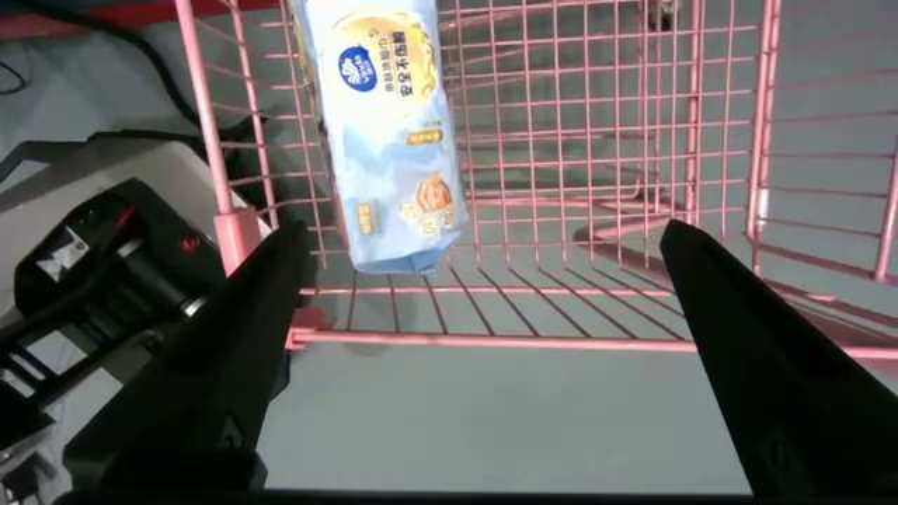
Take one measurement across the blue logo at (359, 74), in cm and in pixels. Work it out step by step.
True size ≈ 2.5 cm
Edges: (348, 48), (367, 92)
Apparent size = sqrt((367 - 348)^2 + (92 - 48)^2) = 48 px
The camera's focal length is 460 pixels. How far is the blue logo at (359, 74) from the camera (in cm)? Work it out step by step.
Depth = focal length * true size / apparent size = 460 * 2.5 / 48 = 24.0 cm
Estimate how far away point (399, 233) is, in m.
0.271
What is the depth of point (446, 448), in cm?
114.2
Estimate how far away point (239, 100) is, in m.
0.928
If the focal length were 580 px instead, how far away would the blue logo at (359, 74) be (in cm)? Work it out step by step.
Depth = focal length * true size / apparent size = 580 * 2.5 / 48 = 30.2 cm
